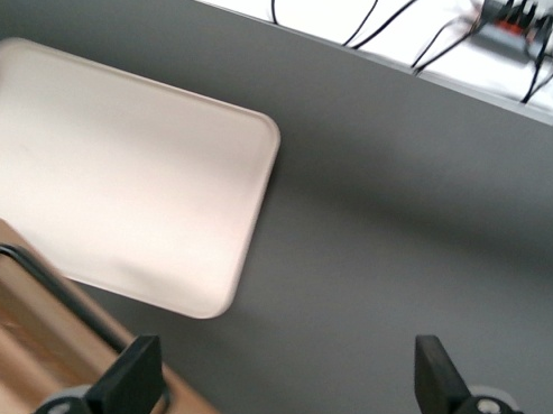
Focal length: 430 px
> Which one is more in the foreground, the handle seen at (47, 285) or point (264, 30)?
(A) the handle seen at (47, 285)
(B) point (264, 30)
(A) the handle seen at (47, 285)
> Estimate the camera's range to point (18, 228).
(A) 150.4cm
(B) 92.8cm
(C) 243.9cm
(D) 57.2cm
(D) 57.2cm
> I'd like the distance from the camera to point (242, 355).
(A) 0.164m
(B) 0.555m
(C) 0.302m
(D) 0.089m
(B) 0.555m
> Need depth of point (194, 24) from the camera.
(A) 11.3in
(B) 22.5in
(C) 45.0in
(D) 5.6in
(B) 22.5in
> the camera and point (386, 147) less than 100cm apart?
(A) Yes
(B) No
(A) Yes
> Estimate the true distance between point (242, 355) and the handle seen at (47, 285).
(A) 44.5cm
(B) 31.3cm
(B) 31.3cm
